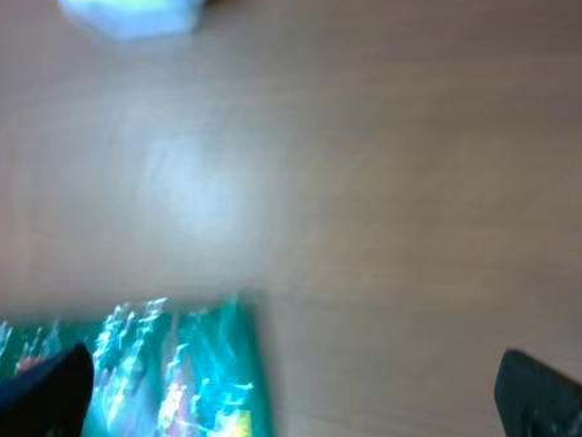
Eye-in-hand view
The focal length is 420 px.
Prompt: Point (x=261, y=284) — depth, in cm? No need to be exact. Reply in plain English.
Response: Relative to the camera, point (x=261, y=284) sits at a depth of 29 cm.

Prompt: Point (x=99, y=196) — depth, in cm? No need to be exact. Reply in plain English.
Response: Relative to the camera, point (x=99, y=196) sits at a depth of 34 cm.

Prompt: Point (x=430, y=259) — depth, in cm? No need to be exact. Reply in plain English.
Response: Relative to the camera, point (x=430, y=259) sits at a depth of 25 cm.

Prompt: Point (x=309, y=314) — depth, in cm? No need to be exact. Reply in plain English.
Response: Relative to the camera, point (x=309, y=314) sits at a depth of 28 cm.

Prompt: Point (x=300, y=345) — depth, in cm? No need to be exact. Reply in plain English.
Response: Relative to the camera, point (x=300, y=345) sits at a depth of 28 cm.

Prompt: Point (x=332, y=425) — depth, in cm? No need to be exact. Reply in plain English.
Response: Relative to the camera, point (x=332, y=425) sits at a depth of 27 cm.

